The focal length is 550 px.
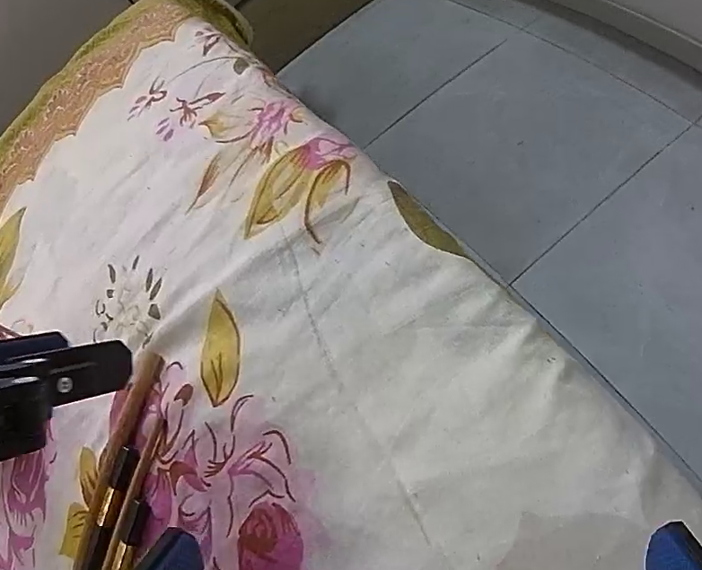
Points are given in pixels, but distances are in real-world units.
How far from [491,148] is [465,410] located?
51.7 cm

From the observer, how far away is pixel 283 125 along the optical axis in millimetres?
295

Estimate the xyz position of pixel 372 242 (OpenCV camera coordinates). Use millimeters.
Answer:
(8, -17, 225)

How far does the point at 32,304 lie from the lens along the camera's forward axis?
0.36 metres

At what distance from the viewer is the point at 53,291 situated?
1.147ft

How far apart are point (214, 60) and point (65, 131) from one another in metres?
0.19

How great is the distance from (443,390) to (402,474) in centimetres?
3.1

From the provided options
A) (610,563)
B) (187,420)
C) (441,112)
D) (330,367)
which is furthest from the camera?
(441,112)

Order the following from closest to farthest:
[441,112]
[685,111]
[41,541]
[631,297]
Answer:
[41,541] → [631,297] → [685,111] → [441,112]

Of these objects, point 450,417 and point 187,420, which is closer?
point 450,417

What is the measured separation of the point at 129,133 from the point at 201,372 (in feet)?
0.80

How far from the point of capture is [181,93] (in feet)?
1.24

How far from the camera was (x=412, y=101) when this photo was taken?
730 millimetres

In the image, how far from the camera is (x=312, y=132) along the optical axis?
11.03 inches

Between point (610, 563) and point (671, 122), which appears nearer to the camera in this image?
point (610, 563)

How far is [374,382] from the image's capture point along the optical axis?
0.19 meters

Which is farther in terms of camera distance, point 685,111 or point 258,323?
point 685,111

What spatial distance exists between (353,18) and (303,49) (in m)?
0.10

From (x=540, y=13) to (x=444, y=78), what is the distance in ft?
0.60

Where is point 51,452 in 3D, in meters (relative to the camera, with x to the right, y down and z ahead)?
(-0.177, 0.088, 0.277)

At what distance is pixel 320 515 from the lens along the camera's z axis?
0.592ft

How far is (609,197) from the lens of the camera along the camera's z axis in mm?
531

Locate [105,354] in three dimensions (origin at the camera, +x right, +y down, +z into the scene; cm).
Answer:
(-9.0, 2.2, 18.7)
